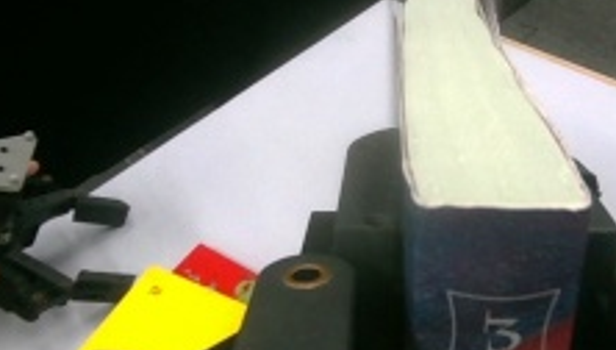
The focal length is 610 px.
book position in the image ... (481,220)
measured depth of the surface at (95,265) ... 20.2 inches
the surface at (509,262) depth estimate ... 2.5 inches
